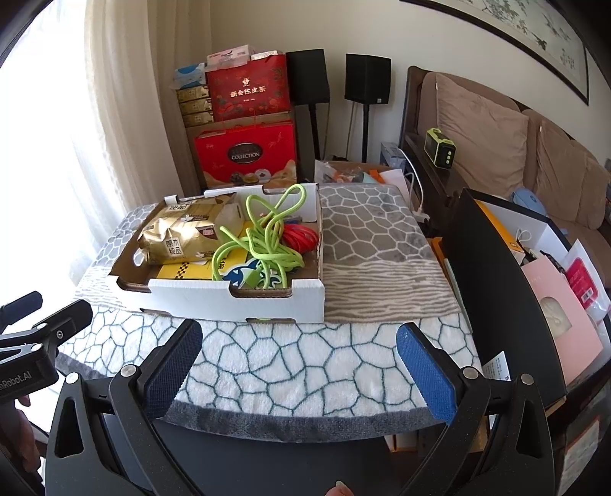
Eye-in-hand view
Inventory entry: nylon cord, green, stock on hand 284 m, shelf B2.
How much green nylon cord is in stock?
There are 284 m of green nylon cord in stock.
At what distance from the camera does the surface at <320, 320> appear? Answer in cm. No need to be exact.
I'd estimate 22 cm.
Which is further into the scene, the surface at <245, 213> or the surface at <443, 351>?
The farther one is the surface at <245, 213>.
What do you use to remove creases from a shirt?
An iron or a steamer
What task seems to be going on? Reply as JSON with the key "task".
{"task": "handling or sorting items in a box on a table"}
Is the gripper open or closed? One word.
Open
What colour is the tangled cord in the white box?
Bright yellow-green
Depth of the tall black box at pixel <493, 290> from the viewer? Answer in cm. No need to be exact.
21 cm, roughly.
